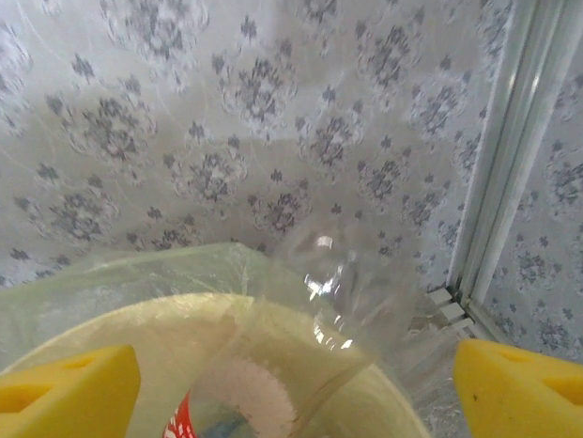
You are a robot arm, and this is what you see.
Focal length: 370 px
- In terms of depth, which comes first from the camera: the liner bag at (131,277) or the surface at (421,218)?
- the liner bag at (131,277)
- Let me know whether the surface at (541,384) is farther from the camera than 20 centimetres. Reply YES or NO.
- NO
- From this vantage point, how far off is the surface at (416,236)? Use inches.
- 18.7 inches
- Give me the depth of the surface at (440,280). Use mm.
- 561 millimetres
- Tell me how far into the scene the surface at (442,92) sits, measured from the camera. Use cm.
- 35.1 centimetres
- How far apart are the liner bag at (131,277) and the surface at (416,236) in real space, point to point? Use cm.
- 36.7 centimetres
